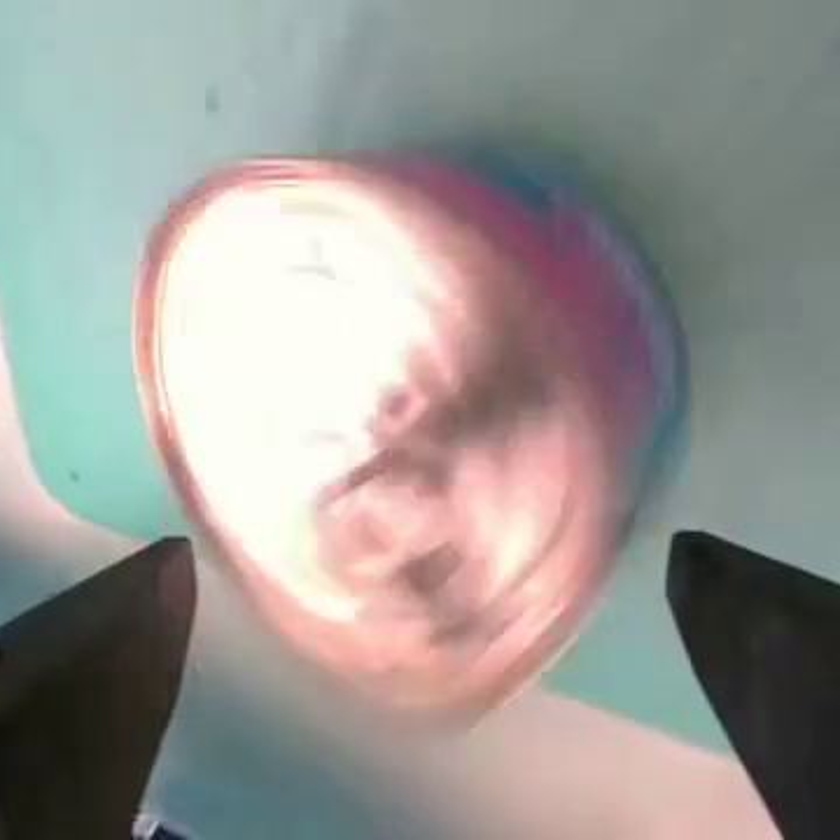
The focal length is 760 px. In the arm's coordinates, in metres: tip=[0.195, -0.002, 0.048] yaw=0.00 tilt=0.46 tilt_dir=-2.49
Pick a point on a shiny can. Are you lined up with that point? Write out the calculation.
Shiny can: pixel (414, 421)
Spot straight below the gripper: (466, 479)
Offset right in the picture: about -0.010 m
Offset up in the picture: about 0.009 m
Picture right, in the arm's axes = (cos(yaw), sin(yaw)) = (cos(0.00), sin(0.00)) = (1.000, 0.000)
Picture up, in the arm's axes = (-sin(yaw), cos(yaw)) = (0.000, 1.000)
Move = offset right * picture right + offset up * picture up = -0.010 * (1.000, 0.000) + 0.009 * (0.000, 1.000) = (-0.010, 0.009) m
Goal = tip + move = (0.195, -0.002) + (-0.010, 0.009) = (0.185, 0.007) m
Distance to move = sqrt((-0.010)^2 + 0.009^2) = 0.013 m
Lined up (within 0.02 m)? 0.013 < 0.02, so yes
